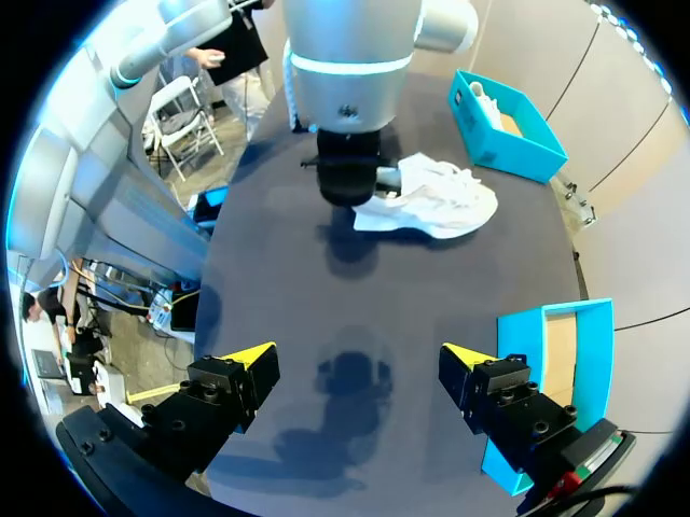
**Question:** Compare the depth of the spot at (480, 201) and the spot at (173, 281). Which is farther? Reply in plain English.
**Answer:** My answer is the spot at (173, 281).

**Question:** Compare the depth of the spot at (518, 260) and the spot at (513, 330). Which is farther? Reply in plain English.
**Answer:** My answer is the spot at (518, 260).

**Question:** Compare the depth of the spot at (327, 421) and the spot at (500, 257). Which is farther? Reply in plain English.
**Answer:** My answer is the spot at (500, 257).

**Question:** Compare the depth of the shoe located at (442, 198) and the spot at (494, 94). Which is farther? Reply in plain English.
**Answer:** My answer is the spot at (494, 94).

